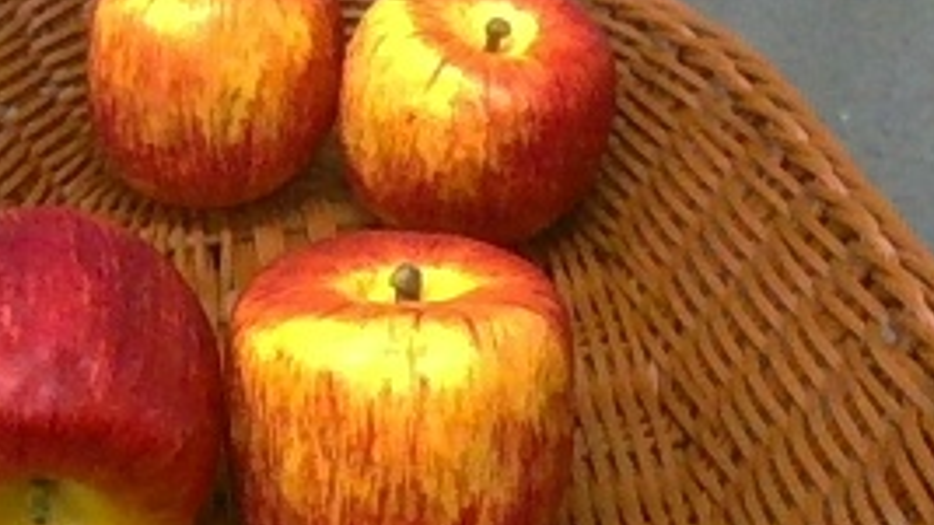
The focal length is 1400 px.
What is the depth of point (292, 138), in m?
0.37
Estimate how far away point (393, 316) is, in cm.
24.7
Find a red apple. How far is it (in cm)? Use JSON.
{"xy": [211, 64], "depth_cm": 35.6}
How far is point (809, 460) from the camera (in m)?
0.27
